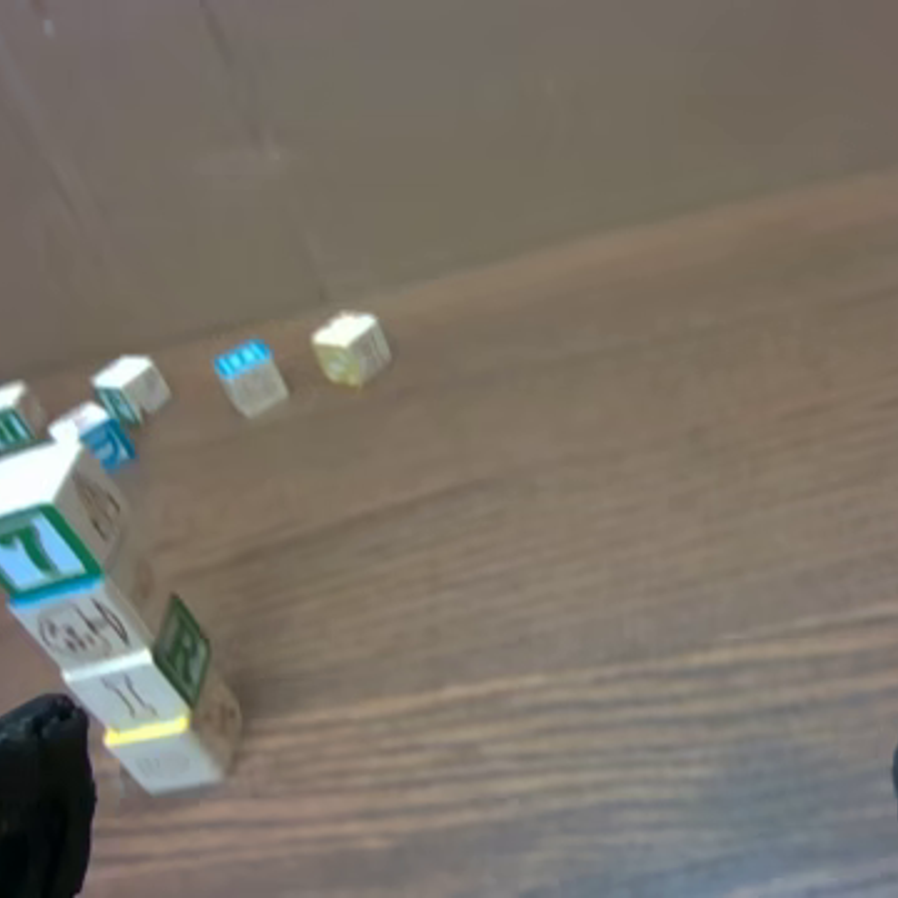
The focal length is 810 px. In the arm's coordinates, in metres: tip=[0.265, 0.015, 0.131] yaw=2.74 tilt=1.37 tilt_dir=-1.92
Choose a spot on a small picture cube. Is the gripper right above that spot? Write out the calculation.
Small picture cube: at (250, 375)
Going straight down, the gripper lands: below the image
Gap right in the image ≈ -0.194 m
Gap up in the image ≈ 0.351 m
Image right, in the arm's axes = (cos(yaw), sin(yaw)) = (cos(2.74), sin(2.74)) = (-0.920, 0.391)
Image up, in the arm's axes = (-sin(yaw), cos(yaw)) = (-0.391, -0.920)
Move = gap right × image right + gap up × image up = -0.194 × (-0.920, 0.391) + 0.351 × (-0.391, -0.920) = (0.041, -0.399) m
Goal = tip + move = (0.265, 0.015) + (0.041, -0.399) = (0.306, -0.384) m
Distance to move = √(0.041² + (-0.399)²) = 0.401 m
Lined up (within 0.02 m)? 0.401 ≥ 0.02, so no
